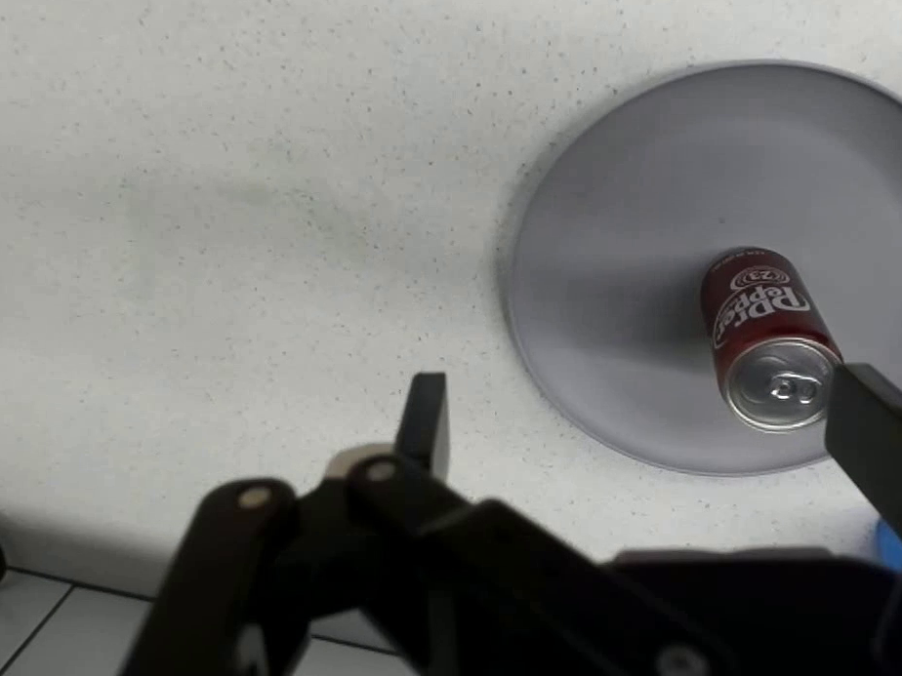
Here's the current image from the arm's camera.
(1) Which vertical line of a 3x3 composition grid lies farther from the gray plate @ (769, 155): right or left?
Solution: left
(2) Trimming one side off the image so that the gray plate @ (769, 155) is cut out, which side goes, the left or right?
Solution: right
